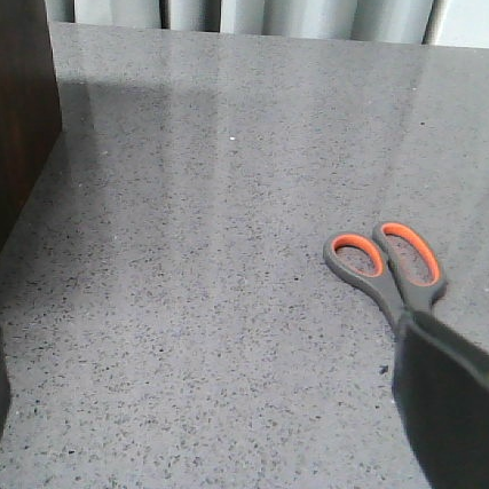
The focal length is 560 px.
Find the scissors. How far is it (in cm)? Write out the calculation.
Location: (391, 285)
Edges: (356, 233), (431, 308)
Span in the image = sqrt((431 - 356)^2 + (308 - 233)^2) = 106 px
True span: about 7.4 cm
Depth = focal length * true span / span in the image = 560 * 7.4 / 106 = 39.1 cm
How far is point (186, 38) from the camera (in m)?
0.690
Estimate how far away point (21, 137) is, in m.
0.419
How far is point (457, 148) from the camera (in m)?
0.519
